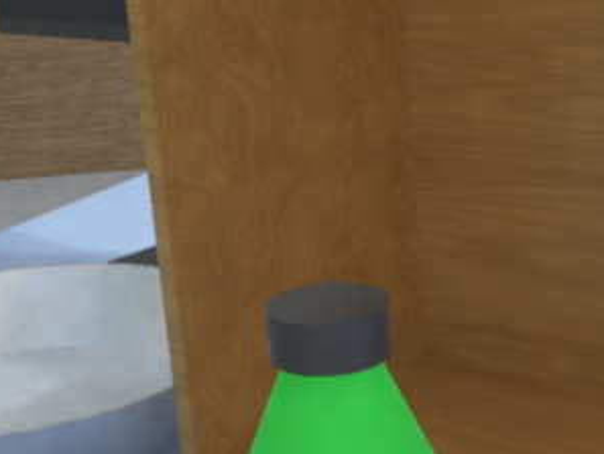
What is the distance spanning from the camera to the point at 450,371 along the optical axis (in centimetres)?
70.0

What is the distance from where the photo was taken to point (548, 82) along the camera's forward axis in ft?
2.094

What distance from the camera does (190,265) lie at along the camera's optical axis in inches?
23.02

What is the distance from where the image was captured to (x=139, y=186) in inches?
45.28

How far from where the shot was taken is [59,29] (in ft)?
3.234

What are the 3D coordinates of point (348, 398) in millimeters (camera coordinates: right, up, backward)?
(11, -40, -329)

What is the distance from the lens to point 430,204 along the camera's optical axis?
699 millimetres

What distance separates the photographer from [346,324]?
32.3 centimetres

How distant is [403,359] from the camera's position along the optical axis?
71.3 centimetres

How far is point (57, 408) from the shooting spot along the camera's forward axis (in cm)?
70.6
